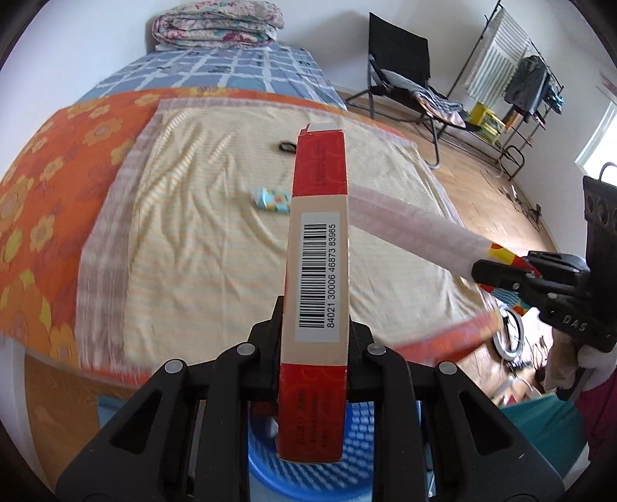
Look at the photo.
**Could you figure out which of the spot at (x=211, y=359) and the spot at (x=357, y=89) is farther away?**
The spot at (x=357, y=89)

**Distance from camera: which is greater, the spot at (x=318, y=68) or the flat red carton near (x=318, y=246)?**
The spot at (x=318, y=68)

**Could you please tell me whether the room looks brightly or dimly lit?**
The room looks brightly lit, with daylight coming from a window on the right.

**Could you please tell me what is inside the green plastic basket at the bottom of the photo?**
The basket is blue, not green.

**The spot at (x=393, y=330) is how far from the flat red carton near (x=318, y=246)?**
22.6 cm

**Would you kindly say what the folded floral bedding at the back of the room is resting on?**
It is resting on a surface covered with a blue and white patterned sheet.

